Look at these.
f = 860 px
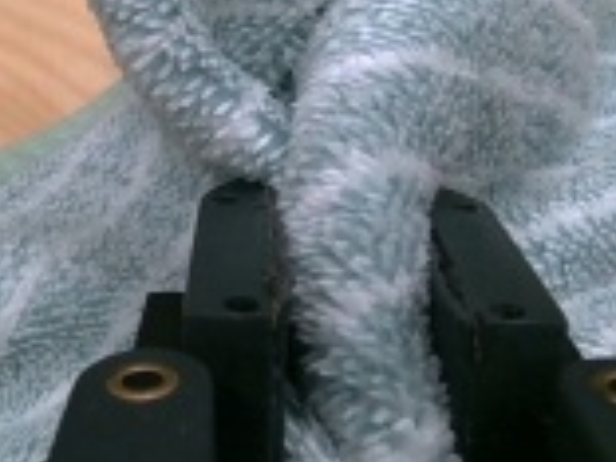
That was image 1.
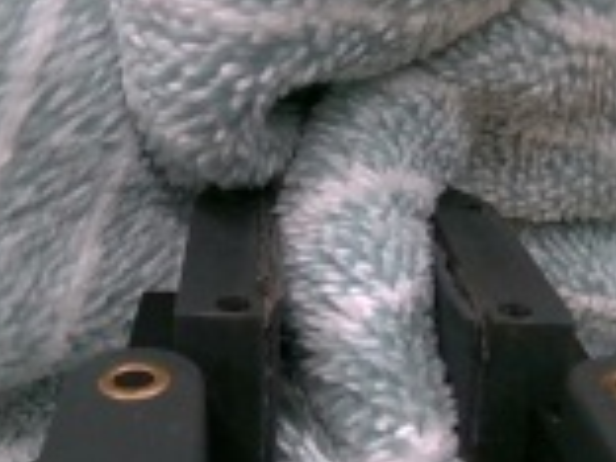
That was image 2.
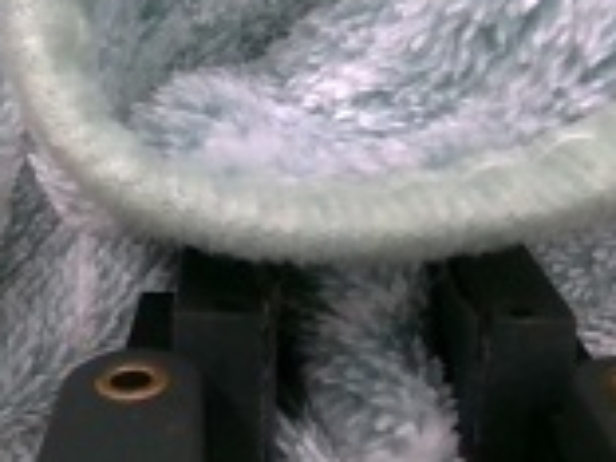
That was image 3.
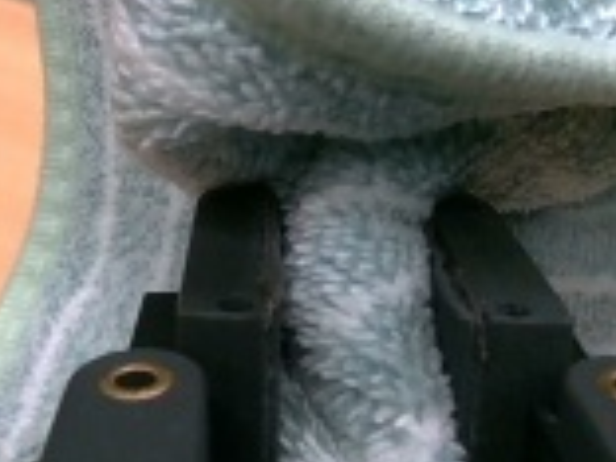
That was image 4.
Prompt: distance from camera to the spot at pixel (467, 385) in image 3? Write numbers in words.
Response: three inches

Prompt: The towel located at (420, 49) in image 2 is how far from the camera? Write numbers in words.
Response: four inches

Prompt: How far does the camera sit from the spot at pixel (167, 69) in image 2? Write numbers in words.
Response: four inches

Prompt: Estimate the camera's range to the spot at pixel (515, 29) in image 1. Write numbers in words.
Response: five inches

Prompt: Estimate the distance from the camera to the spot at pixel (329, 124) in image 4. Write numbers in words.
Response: four inches

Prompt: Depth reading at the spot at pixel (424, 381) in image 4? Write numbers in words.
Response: three inches

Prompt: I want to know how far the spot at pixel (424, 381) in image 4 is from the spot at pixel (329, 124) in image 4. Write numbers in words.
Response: one inch

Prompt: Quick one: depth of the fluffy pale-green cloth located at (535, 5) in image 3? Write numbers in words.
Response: three inches

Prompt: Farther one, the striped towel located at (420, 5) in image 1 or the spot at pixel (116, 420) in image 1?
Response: the striped towel located at (420, 5) in image 1

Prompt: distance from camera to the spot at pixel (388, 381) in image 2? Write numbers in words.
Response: three inches

